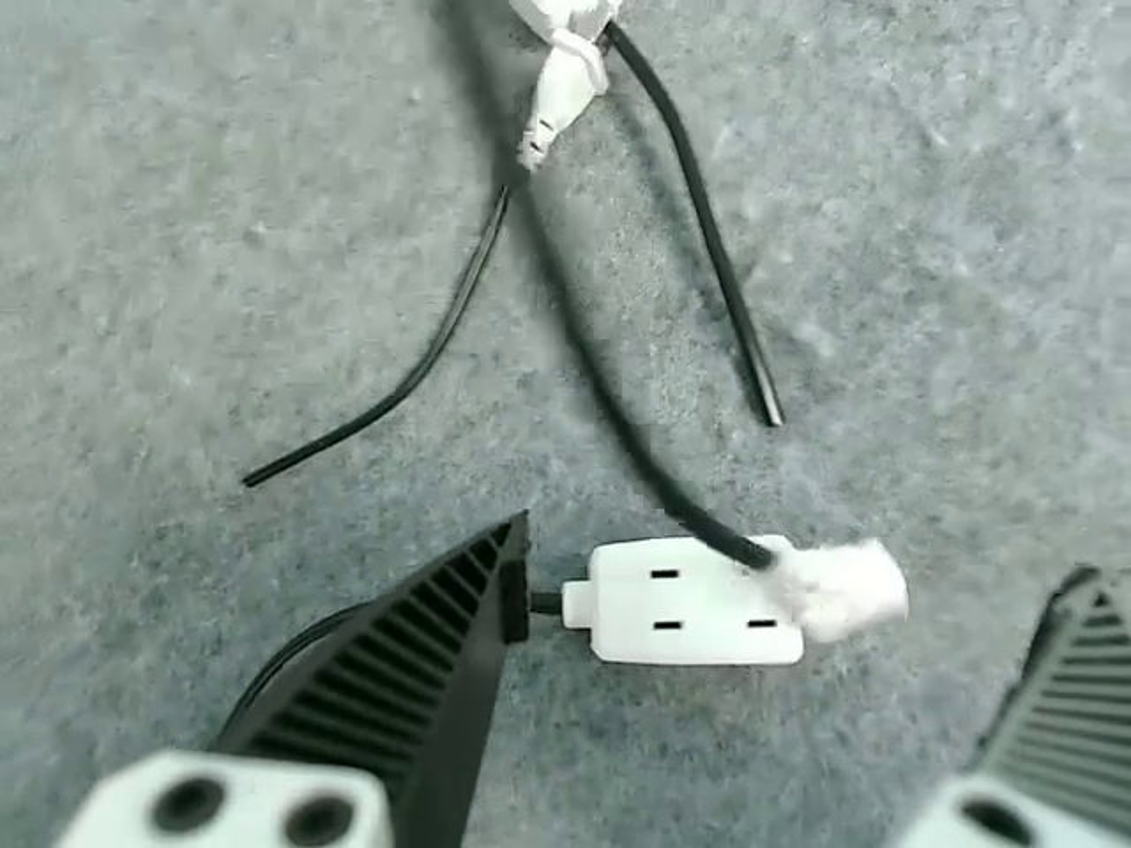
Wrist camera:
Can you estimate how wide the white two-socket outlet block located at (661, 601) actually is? 0.029 m.
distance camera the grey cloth 0.261 m.
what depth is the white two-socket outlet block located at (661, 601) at 0.189 m.
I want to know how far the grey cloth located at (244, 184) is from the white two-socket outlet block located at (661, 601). 0.189 m.
